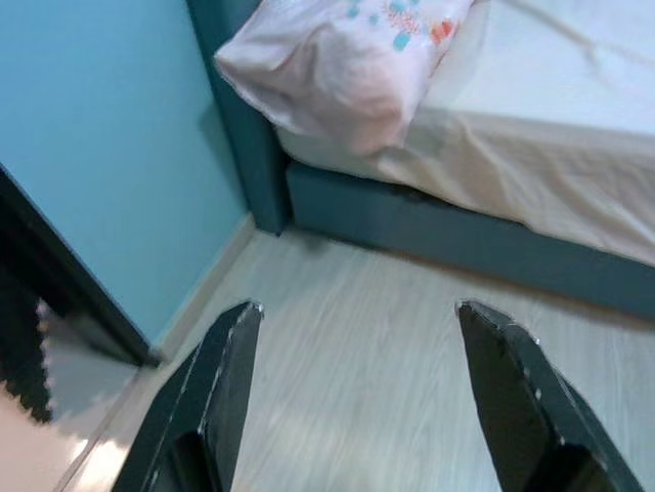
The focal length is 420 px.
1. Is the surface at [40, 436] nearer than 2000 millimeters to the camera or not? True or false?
true
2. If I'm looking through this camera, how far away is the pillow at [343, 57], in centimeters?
66.0 centimeters
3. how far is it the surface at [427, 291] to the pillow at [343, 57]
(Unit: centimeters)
56.2 centimeters
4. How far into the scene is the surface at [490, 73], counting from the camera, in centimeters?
74.8 centimeters
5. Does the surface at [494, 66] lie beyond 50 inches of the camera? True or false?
false
